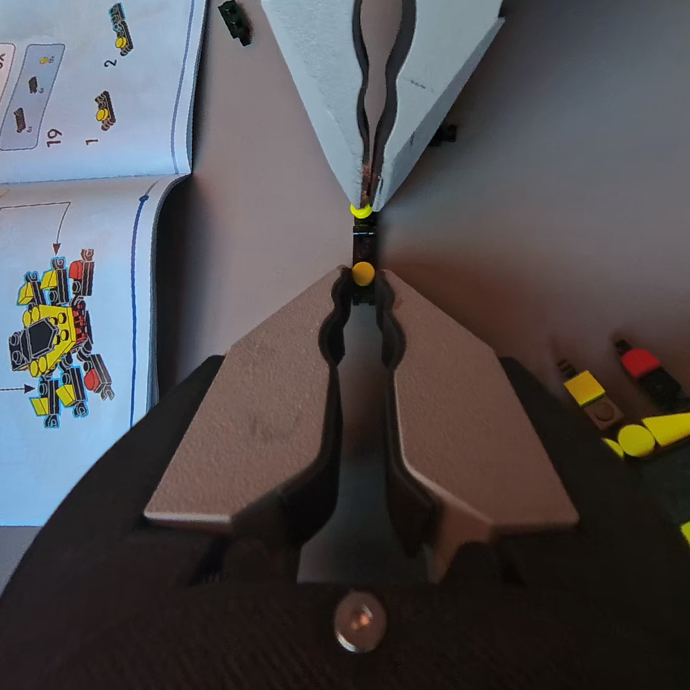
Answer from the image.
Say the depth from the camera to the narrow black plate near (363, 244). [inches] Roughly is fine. 6
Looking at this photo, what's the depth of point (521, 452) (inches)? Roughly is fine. 3
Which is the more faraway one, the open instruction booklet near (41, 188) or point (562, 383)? open instruction booklet near (41, 188)
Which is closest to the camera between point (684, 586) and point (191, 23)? point (684, 586)
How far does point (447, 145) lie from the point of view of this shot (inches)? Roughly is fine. 6
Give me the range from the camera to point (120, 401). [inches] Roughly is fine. 6
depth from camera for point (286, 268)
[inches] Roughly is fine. 6
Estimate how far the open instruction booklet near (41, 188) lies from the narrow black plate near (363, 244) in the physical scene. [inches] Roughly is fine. 5
